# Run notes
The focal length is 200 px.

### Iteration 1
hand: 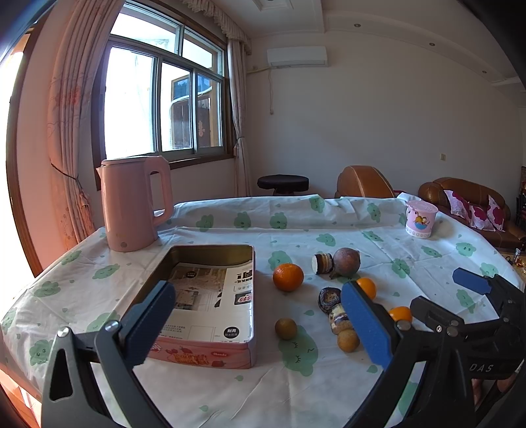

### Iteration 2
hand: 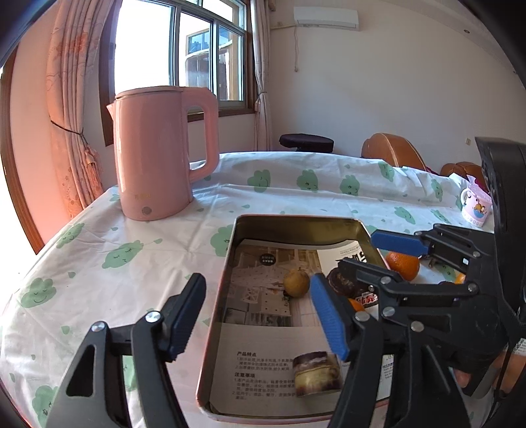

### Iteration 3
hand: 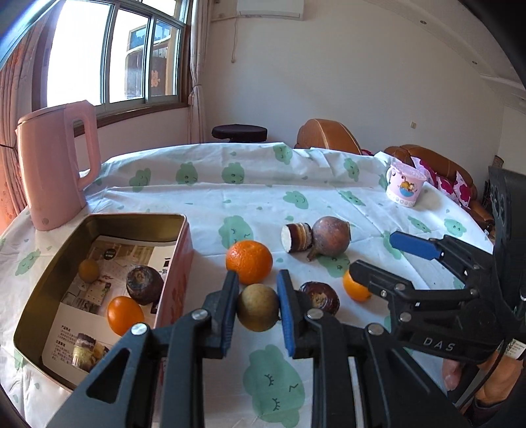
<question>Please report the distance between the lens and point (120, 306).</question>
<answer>Approximately 0.12 m.</answer>
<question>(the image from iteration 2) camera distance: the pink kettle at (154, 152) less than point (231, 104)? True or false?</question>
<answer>true</answer>
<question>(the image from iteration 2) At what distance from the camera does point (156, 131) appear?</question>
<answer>Roughly 0.25 m from the viewpoint.</answer>
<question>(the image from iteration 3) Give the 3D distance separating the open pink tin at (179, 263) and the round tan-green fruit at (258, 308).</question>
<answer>The distance is about 0.10 m.</answer>
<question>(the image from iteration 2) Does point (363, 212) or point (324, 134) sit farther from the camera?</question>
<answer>Point (324, 134) lies farther out.</answer>
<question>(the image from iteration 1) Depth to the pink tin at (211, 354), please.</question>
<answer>About 0.16 m from the camera.</answer>
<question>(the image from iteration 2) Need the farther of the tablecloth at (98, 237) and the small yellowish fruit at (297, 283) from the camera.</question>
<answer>That's the tablecloth.</answer>
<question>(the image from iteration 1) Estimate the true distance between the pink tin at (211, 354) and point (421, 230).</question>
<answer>Straight line: 0.56 m.</answer>
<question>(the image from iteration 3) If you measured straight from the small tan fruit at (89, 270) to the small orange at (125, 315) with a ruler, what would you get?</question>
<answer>That's roughly 0.09 m.</answer>
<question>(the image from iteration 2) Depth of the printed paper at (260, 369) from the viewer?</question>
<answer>Approximately 0.13 m.</answer>
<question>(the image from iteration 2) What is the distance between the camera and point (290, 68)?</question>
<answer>1.90 m from the camera.</answer>
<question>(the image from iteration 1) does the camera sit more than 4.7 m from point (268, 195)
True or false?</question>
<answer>false</answer>
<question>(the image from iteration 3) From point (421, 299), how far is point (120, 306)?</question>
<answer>They're about 0.21 m apart.</answer>
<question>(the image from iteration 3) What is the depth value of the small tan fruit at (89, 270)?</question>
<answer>0.16 m.</answer>
